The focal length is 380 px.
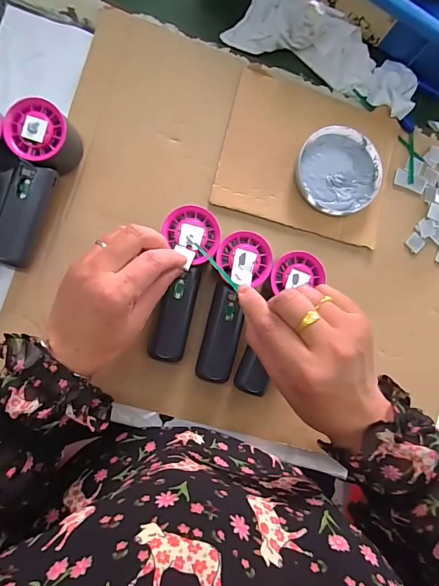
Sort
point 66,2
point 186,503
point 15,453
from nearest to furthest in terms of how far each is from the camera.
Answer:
point 186,503 < point 15,453 < point 66,2

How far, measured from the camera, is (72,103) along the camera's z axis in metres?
0.422

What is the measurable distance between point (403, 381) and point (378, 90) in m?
0.355

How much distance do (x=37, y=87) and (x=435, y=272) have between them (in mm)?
509

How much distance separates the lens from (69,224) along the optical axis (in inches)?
16.25

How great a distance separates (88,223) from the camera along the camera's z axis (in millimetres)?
418

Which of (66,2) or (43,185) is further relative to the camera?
(66,2)

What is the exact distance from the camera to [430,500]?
0.274 m

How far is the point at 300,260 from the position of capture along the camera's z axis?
38.2 centimetres

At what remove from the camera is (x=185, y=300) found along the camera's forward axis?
1.271ft

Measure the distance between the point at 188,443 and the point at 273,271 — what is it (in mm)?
184

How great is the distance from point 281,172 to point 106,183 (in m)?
0.200

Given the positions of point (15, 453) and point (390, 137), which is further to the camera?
point (390, 137)

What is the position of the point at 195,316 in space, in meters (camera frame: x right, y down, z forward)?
(-0.025, 0.026, 0.407)

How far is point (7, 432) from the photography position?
0.978 feet

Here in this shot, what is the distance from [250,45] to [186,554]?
1.651 ft

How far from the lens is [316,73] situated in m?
0.476

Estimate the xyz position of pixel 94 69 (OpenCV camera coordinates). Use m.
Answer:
(-0.137, -0.247, 0.431)

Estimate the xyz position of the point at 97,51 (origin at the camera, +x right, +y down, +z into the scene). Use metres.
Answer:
(-0.135, -0.267, 0.433)

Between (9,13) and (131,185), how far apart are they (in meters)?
0.221

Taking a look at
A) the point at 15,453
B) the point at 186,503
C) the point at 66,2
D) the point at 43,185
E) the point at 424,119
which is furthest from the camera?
the point at 424,119

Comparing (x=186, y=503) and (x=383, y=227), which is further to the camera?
(x=383, y=227)

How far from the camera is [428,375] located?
443 millimetres
